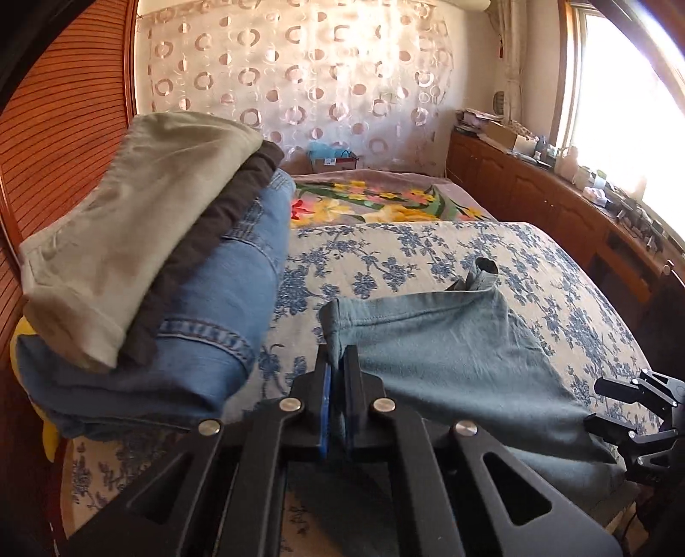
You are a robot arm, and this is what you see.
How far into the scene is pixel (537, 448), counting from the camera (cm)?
Close to 11.5 centimetres.
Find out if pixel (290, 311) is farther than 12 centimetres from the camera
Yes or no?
Yes.
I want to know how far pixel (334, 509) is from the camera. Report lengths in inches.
Somewhere near 4.0 inches.
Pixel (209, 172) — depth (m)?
Roughly 0.137 metres from the viewpoint.
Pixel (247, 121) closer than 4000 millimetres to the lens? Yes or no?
Yes.
